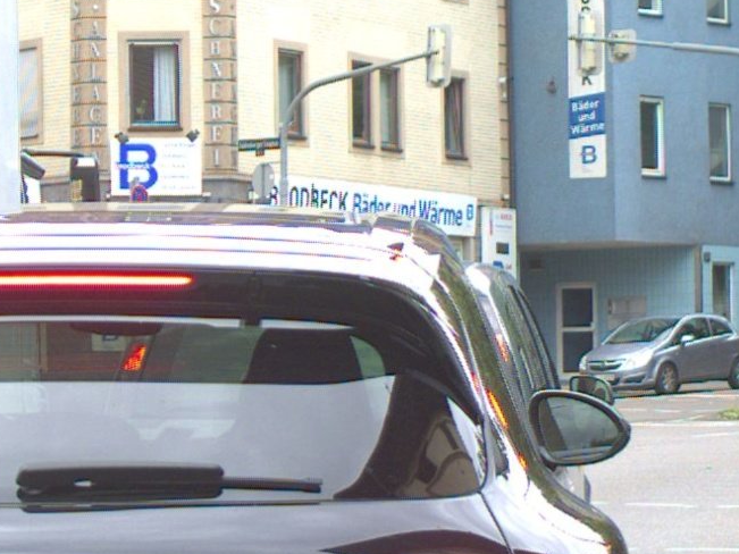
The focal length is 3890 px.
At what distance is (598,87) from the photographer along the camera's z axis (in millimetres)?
78744

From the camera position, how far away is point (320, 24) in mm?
71224

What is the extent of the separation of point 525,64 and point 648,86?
251 centimetres

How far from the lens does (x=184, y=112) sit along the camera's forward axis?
74.3 meters

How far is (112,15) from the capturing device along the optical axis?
69.0 m

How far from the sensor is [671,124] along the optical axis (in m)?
78.8

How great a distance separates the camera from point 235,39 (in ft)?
227

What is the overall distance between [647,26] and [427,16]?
5602 mm

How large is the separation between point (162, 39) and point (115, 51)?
88cm

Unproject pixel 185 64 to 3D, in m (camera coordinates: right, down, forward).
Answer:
(-3.51, -4.04, 74.27)

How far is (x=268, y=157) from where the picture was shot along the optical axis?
69200mm

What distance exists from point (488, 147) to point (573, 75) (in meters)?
2.70

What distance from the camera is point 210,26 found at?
69145 mm

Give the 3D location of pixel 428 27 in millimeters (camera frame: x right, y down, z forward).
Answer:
(1127, -4754, 74887)

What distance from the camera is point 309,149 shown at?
7062 centimetres

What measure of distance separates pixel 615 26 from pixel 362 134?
8.32 m

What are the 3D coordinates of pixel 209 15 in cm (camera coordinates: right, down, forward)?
(-283, -461, 6913)

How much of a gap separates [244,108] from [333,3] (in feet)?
11.6
